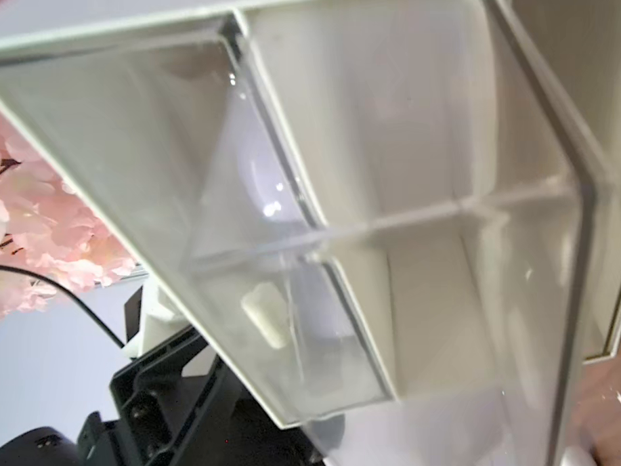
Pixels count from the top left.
Find the depth of the surface at (147, 464). Give it in centimeters.
20.9
Find the depth of the surface at (53, 68). Give it in centimeters.
10.1
how far between the surface at (53, 68) and the surface at (594, 381)
Give it in centimeters.
23.9
How far into the scene is the surface at (594, 381), counting from the camera, in centimeters?
20.6
Along the camera's optical axis, how much farther is the surface at (82, 269) than the surface at (65, 454), in centimeters?
22.4
Can you estimate how far the surface at (65, 454) is from the surface at (147, 464), in centimeters?
11.4
